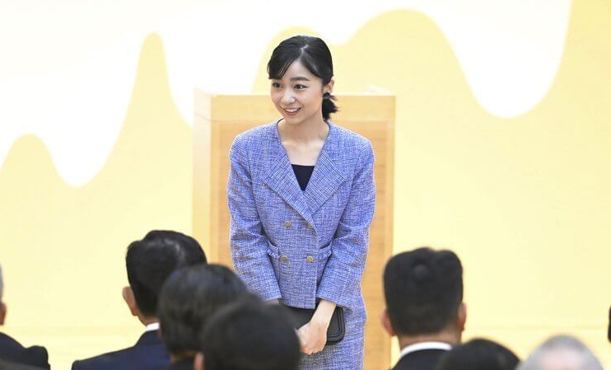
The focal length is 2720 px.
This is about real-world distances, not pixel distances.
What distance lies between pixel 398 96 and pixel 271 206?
273 inches

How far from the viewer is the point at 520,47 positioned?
15.2 m

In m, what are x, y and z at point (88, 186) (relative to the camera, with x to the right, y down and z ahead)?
(-1.16, 0.01, 14.51)

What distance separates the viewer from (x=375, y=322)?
10.4m

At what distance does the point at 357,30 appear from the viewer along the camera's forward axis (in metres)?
14.8

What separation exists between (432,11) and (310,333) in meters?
7.18

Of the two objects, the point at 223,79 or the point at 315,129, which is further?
the point at 223,79

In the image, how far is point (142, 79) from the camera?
1446 cm

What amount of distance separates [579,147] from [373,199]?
7171 mm

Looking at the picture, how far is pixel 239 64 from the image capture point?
14.6 m

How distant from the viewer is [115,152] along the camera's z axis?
47.7ft

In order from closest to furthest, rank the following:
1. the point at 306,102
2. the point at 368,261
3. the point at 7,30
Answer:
the point at 306,102, the point at 368,261, the point at 7,30

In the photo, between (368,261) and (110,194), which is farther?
(110,194)

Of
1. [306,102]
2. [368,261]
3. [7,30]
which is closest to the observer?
[306,102]

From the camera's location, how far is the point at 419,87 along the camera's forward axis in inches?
592

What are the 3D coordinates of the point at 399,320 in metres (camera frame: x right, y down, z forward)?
(0.21, 0.31, 6.13)

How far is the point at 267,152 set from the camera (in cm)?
810

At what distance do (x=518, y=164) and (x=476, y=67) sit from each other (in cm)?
62

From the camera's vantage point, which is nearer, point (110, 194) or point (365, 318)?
point (365, 318)

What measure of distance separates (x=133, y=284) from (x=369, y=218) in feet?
5.32

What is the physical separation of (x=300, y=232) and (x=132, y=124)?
258 inches

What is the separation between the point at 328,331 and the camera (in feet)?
26.4

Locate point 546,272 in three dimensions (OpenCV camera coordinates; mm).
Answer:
(1374, 498, 15487)
